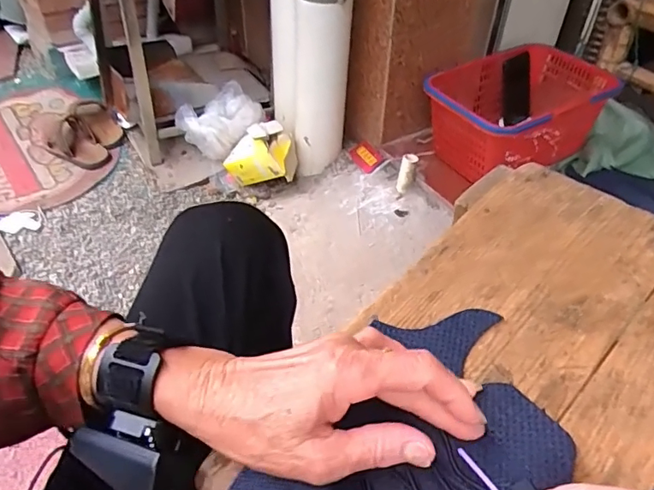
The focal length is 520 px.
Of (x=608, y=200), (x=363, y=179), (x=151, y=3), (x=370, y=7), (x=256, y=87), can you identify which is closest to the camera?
(x=608, y=200)

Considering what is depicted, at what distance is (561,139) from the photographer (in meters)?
1.067

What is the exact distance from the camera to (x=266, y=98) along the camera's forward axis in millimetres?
1305

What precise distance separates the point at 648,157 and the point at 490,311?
104.8cm

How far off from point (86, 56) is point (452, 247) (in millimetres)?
1300

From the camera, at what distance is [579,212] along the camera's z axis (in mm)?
422

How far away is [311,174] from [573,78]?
2.056 ft

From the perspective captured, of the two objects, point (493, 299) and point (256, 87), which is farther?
point (256, 87)

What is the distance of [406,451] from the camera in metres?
0.267

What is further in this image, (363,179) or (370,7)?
(363,179)

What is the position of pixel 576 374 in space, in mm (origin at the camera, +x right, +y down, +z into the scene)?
(158, 82, 331)

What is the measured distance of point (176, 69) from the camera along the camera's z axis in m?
1.360

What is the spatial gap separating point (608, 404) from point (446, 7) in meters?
0.919

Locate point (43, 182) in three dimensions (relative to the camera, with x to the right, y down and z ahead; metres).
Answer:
(-0.662, -0.147, 1.216)

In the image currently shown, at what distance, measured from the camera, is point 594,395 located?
321 millimetres

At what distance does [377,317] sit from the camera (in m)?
0.376

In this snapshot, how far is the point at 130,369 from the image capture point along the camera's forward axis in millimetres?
285

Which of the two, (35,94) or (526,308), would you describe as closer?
(526,308)

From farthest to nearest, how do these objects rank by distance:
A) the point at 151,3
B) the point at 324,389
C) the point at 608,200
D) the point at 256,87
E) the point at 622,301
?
the point at 151,3, the point at 256,87, the point at 608,200, the point at 622,301, the point at 324,389

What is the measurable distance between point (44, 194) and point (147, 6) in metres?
0.667

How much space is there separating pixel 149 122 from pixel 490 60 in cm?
75.3

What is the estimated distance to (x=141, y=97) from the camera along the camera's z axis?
1140 millimetres

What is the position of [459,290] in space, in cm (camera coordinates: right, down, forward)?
(9.7, 3.4, 38.4)
